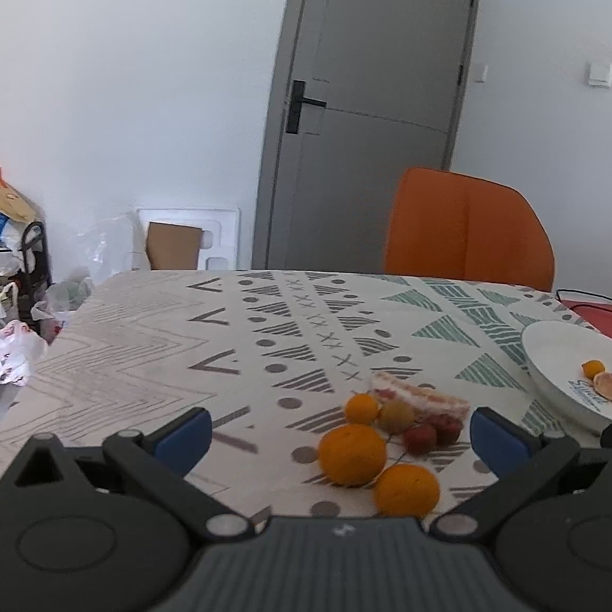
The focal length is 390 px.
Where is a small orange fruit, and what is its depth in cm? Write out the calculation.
Position in the image: (351, 452)
Opposite edges: (318, 455), (386, 455)
Apparent size = 386 - 318 = 68 px
True size ≈ 4.2 cm
Depth = focal length · true size / apparent size = 390 · 4.2 / 68 = 24.1 cm
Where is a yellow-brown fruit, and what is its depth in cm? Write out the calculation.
Position in the image: (395, 413)
Opposite edges: (379, 414), (414, 419)
Apparent size = √((414 - 379)² + (419 - 414)²) = 35 px
True size ≈ 2.6 cm
Depth = focal length · true size / apparent size = 390 · 2.6 / 35 = 29.0 cm
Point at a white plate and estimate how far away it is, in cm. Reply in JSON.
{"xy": [556, 349], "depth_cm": 41.4}
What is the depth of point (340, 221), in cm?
175.4
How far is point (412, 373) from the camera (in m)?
0.357
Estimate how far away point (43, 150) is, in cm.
120.6
